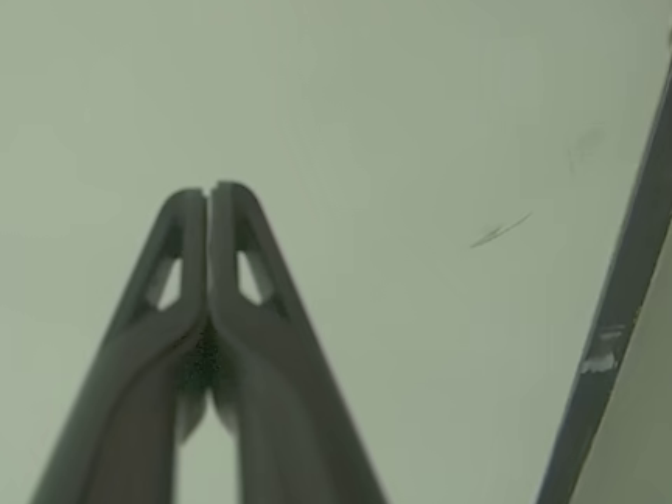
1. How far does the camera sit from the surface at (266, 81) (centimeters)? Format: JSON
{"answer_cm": 60.6}
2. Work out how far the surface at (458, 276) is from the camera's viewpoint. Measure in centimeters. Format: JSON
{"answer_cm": 77.5}
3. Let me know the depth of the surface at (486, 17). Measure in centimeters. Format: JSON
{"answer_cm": 62.6}
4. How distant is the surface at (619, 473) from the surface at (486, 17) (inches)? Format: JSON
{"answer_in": 20.8}
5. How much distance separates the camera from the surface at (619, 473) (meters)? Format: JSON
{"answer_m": 0.907}
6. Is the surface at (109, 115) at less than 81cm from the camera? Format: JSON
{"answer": true}
